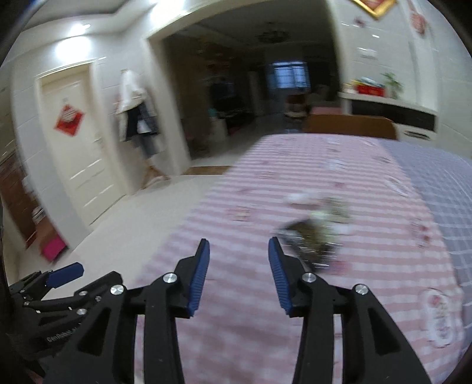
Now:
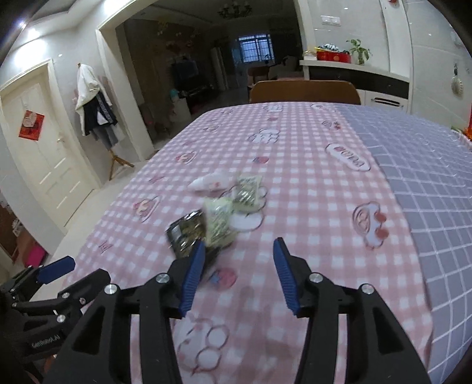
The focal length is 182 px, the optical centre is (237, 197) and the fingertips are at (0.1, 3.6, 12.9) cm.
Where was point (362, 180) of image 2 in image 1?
[410, 204]
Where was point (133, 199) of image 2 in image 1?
[226, 205]
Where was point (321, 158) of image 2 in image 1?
[380, 186]
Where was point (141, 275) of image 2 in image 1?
[258, 270]
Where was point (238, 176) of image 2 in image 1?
[325, 196]
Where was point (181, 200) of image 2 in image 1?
[280, 210]
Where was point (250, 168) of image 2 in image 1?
[330, 190]
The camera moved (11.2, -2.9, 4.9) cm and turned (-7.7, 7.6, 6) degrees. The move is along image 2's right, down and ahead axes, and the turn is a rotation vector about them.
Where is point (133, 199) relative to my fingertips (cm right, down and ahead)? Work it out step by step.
In image 1: (226, 205)
Lens distortion: too large to triangulate
Depth by eye: about 28.5 cm
Right of the camera: about -18.5 cm
Down from the camera: about 0.2 cm
Offset = (right, down, depth) - fingertips = (-18.5, 0.2, 28.5) - (0.1, 3.6, 12.9) = (-18.6, -3.4, 15.6) cm
If I closed now, would that point be between the fingertips? no
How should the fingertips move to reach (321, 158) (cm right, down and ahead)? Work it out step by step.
In image 1: (380, 186)
Lens distortion: too large to triangulate
Depth by eye: about 27.3 cm
Right of the camera: about 13.8 cm
Down from the camera: about -6.6 cm
Offset = (right, down, depth) - fingertips = (13.8, -6.6, 27.3) - (0.1, 3.6, 12.9) = (13.7, -10.2, 14.4) cm
If I closed now, would that point be between the fingertips? no
